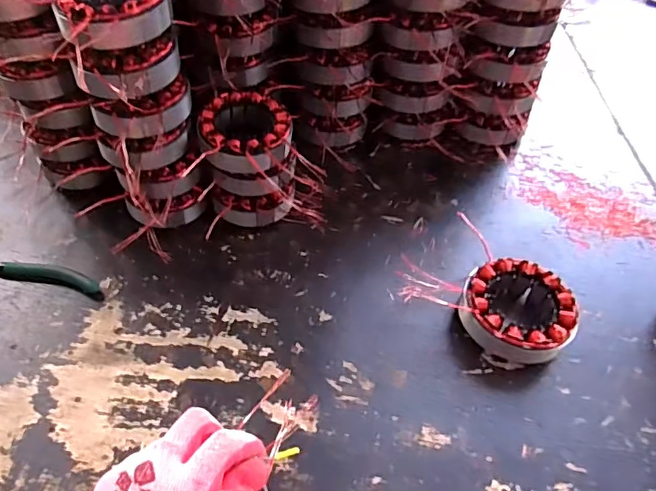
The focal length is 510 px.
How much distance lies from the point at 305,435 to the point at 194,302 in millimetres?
153

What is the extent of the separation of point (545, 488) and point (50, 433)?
0.37m

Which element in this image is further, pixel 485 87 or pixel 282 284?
pixel 485 87

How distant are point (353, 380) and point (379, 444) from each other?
0.05 m

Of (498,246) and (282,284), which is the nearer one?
(282,284)

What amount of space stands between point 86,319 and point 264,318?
16.0cm

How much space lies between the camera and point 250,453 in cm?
30.6

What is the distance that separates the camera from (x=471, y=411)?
423 millimetres

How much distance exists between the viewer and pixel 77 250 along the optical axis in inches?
19.06

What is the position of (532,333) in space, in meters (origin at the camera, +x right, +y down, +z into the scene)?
(0.159, 0.070, 0.433)

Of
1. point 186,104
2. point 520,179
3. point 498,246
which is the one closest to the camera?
point 186,104

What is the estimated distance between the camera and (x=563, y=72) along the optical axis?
2.325 feet

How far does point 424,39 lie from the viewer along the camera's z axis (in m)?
0.51

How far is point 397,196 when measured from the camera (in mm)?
567

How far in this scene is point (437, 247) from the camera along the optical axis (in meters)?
0.53

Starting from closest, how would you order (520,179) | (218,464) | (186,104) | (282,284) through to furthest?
(218,464)
(186,104)
(282,284)
(520,179)

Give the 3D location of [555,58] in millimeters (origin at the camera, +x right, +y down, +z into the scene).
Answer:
(302, -254, 726)

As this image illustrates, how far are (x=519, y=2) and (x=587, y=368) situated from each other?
0.34m

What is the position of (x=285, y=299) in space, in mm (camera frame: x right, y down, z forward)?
(-41, 49, 470)

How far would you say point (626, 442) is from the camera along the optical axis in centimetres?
42.1

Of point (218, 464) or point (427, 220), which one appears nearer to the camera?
point (218, 464)

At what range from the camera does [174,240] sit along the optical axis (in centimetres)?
49.6

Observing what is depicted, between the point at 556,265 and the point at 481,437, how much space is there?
0.20 metres
